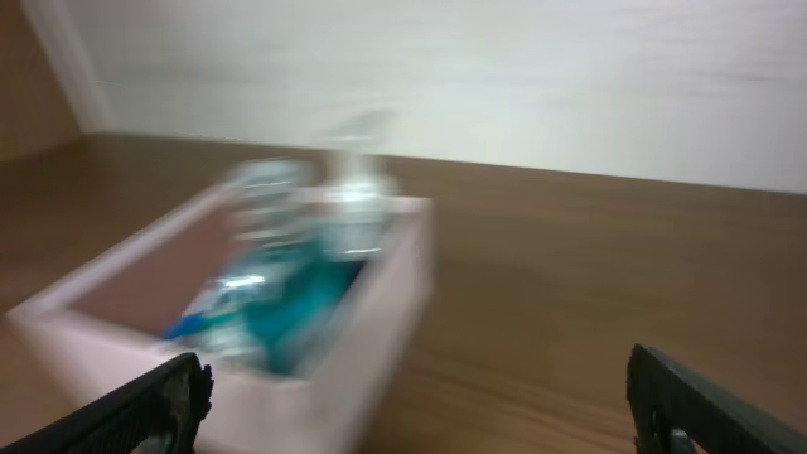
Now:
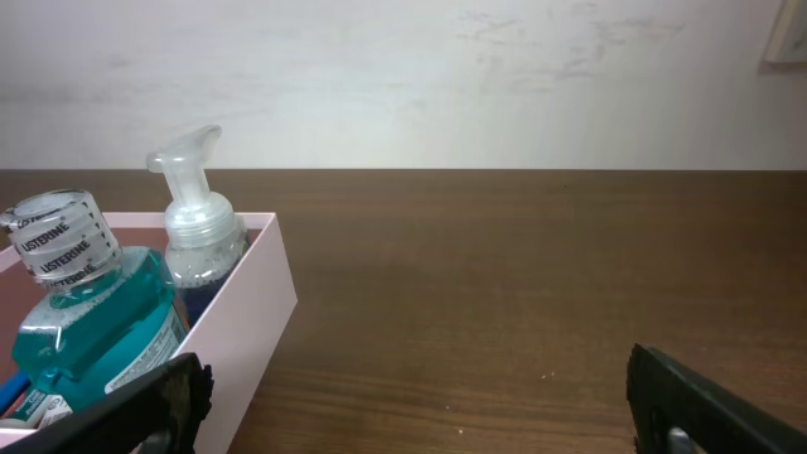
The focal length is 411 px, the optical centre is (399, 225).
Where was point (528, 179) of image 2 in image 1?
[679, 194]
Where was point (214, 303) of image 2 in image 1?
[374, 279]
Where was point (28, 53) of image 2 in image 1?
[208, 40]
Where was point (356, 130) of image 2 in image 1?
[489, 126]
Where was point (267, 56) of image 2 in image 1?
[412, 47]
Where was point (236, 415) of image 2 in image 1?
[374, 389]
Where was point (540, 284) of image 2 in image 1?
[697, 312]
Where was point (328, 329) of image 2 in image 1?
[459, 322]
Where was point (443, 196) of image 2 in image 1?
[577, 202]
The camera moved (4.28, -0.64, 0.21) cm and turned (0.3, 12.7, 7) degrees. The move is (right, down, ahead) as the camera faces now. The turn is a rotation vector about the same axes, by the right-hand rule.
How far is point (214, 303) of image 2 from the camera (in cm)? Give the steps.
Match in image 1: (374, 279)
Lens distortion: small
With the camera's turn undone = (374, 279) rotated by (-0.3, -12.7, -7) degrees = (287, 292)
Parallax in x = 287 - 214 = 73 px
Pixels from centre = 287 - 399 = -112 px
Depth = (focal length · move right - pixels from centre · move ahead) / parallax = (411 · 4.28 - (-112) · 0.21) / 73 = (1759.08 - (-23.52)) / 73 = 1782.6 / 73 = 24.4 cm
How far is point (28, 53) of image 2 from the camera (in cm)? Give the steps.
Match in image 1: (208, 40)
Lens distortion: small
With the camera's turn undone = (208, 40) rotated by (-0.3, -12.7, -7) degrees = (57, 49)
Parallax in x = 57 - 28 = 29 px
Pixels from centre = 57 - 399 = -342 px
Depth = (focal length · move right - pixels from centre · move ahead) / parallax = (411 · 4.28 - (-342) · 0.21) / 29 = (1759.08 - (-71.82)) / 29 = 1830.9 / 29 = 63.1 cm
